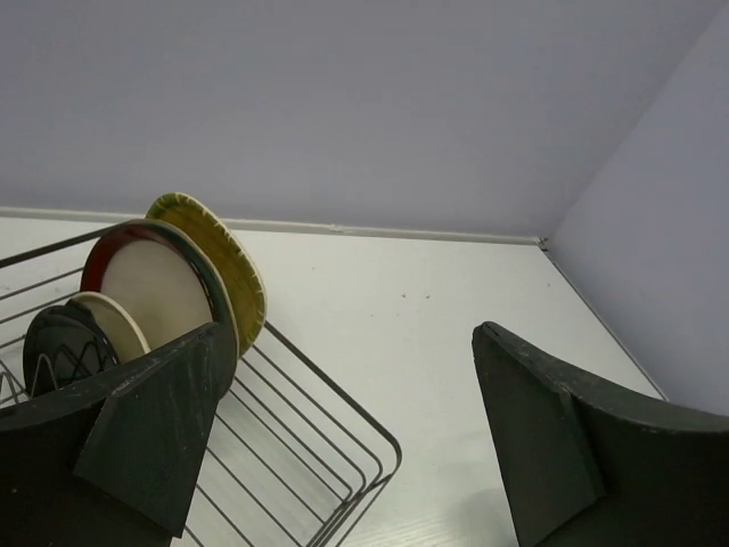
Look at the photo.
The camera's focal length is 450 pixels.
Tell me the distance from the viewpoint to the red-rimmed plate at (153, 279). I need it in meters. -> Approximately 0.420 m.
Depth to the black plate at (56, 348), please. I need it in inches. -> Approximately 15.4 in.
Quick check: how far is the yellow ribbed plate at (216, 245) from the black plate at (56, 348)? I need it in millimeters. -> Approximately 168 mm.
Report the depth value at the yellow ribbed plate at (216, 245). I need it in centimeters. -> Approximately 39.7 cm.
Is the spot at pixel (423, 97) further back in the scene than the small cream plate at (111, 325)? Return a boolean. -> True
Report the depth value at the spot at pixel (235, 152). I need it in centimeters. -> Approximately 67.1 cm.
